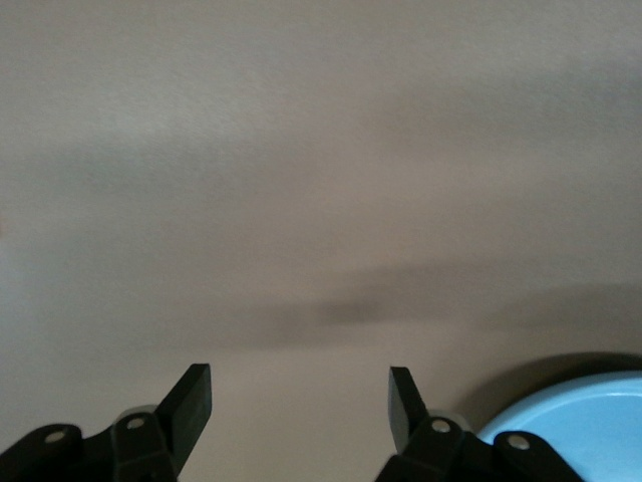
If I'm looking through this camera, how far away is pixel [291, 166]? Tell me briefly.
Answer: Pixel [291, 166] lies at roughly 7.9 inches from the camera.
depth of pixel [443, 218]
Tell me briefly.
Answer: The z-distance from the camera to pixel [443, 218] is 7.8 inches.
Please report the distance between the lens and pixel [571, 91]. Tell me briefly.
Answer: The camera's distance to pixel [571, 91] comes out to 6.8 inches.
